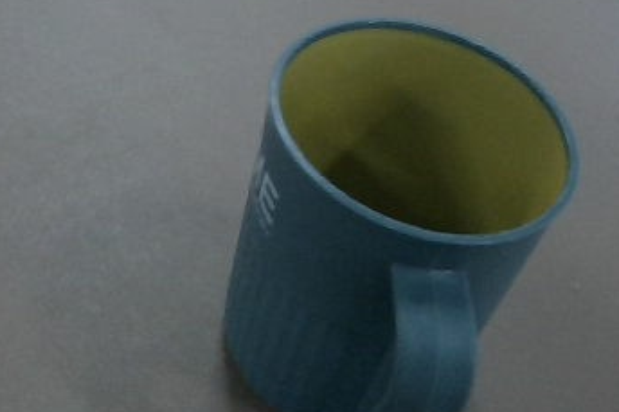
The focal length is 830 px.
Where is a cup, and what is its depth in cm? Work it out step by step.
Location: (414, 170)
Edge pixels: (281, 410), (470, 40)
Span in the image = sqrt((470 - 281)^2 + (410 - 40)^2) = 415 px
Actual span: about 12.1 cm
Distance = focal length * actual span / span in the image = 830 * 12.1 / 415 = 24.2 cm
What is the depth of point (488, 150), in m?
0.25
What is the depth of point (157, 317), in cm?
26.6
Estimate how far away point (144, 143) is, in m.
0.32
